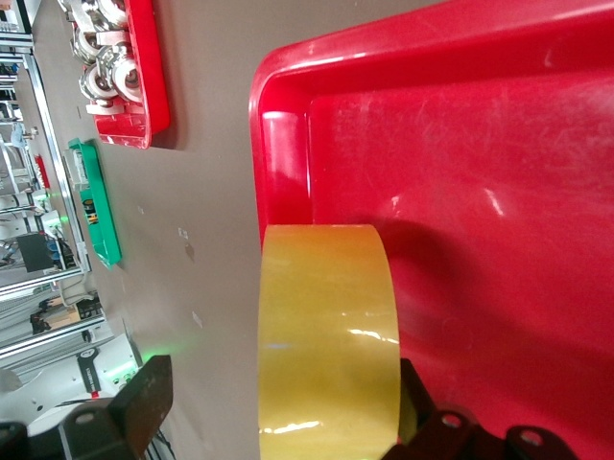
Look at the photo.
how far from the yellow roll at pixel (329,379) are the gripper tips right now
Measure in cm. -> 4.4 centimeters.
